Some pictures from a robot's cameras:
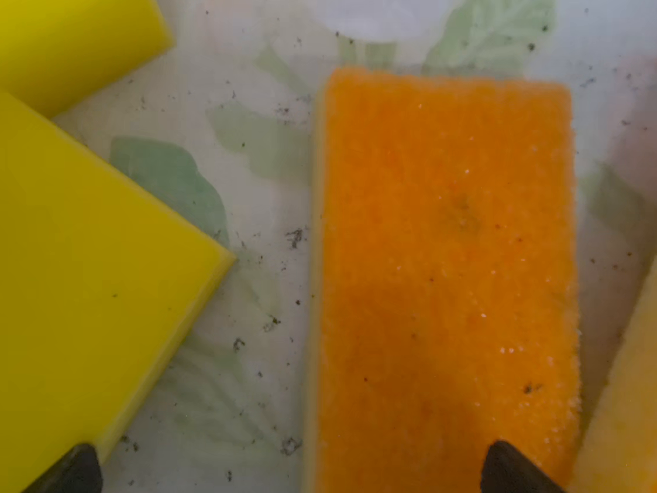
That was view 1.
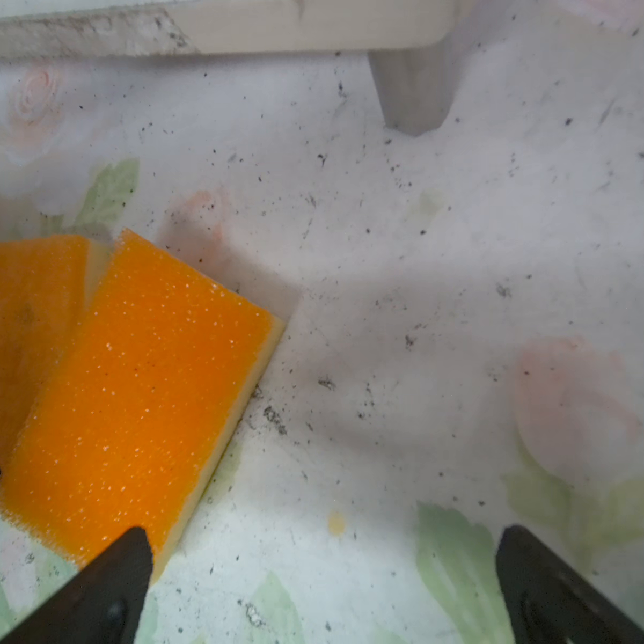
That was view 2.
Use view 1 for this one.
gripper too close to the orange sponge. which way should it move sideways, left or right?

left

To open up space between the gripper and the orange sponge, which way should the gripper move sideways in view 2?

right

